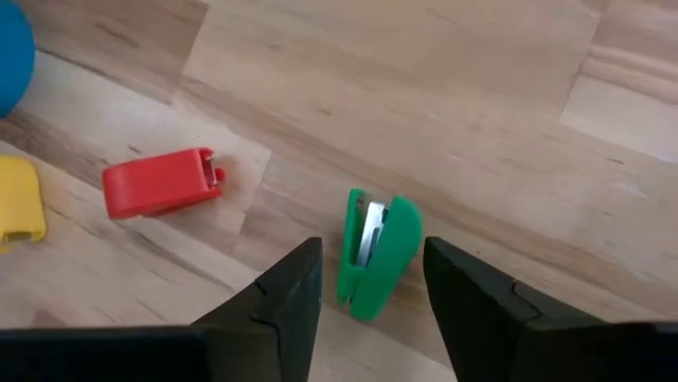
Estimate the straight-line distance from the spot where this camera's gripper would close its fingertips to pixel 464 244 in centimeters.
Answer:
3.0

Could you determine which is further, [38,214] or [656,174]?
[38,214]

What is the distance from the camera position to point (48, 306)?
0.149m

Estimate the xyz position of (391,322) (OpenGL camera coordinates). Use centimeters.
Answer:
(1.6, -4.5, -11.9)

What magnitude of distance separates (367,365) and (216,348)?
97 millimetres

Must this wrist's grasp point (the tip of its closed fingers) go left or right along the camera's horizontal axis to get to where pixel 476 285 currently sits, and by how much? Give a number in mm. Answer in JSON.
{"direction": "right", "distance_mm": 17}

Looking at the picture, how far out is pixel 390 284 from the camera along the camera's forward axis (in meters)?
0.103

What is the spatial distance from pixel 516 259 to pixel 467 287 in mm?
46

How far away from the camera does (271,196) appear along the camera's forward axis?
0.426ft

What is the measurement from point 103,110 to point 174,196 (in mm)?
65

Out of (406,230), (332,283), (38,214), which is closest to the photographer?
(406,230)

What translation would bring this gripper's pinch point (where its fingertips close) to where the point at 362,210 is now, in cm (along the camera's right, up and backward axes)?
(-0.5, 1.2, -0.8)

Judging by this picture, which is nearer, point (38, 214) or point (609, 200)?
point (609, 200)

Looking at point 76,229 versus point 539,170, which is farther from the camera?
point 76,229

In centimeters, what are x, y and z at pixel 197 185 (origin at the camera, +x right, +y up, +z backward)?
(-5.2, 0.2, -12.0)

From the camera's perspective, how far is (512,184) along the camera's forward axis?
0.370ft

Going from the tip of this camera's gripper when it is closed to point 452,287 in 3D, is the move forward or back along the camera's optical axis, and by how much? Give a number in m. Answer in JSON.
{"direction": "back", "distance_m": 0.026}

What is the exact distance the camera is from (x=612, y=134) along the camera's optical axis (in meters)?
0.107

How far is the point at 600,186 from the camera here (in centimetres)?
10.7

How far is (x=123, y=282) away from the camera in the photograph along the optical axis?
0.466 ft

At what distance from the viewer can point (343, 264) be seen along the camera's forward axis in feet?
0.348

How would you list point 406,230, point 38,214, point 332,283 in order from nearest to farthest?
point 406,230 → point 332,283 → point 38,214

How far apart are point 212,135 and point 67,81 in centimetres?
7.8

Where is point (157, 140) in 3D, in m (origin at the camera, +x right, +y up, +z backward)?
(-0.078, 0.021, -0.141)

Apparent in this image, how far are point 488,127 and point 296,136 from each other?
68mm

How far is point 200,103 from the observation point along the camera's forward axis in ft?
0.451

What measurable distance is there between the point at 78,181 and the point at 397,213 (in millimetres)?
141
